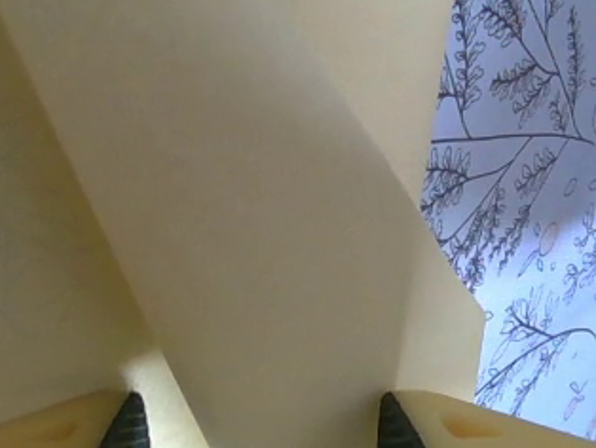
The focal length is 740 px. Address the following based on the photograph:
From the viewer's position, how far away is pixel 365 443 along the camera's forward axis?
0.12 metres

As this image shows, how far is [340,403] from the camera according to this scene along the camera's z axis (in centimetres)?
11.4

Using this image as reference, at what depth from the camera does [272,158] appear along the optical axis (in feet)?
0.29

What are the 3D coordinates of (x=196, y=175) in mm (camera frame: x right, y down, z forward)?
(-11, -5, 82)

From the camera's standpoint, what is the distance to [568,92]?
165 mm

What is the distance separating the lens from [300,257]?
0.10 metres

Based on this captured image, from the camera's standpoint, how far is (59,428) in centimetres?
8.0

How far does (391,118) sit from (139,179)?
0.05 m

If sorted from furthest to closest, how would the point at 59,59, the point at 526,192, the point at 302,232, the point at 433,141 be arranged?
1. the point at 526,192
2. the point at 433,141
3. the point at 302,232
4. the point at 59,59

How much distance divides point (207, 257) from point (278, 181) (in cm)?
1.2

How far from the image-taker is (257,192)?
3.47 inches

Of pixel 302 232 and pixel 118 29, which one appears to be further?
pixel 302 232

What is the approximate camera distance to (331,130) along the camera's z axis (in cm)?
9.4

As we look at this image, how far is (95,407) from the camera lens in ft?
0.28

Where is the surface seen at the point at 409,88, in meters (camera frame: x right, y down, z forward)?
(0.017, -0.021, 0.116)

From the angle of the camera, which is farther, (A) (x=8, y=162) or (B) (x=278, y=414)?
(B) (x=278, y=414)

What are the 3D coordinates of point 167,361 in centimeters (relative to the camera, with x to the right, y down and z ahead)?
(-1.7, 1.8, 9.7)

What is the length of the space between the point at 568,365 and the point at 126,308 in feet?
0.59

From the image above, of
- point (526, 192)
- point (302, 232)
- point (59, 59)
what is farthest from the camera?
point (526, 192)

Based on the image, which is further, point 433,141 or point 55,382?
point 433,141

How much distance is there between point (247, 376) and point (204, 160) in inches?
1.32

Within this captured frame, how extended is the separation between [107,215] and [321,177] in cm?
2.9

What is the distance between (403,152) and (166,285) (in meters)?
0.05
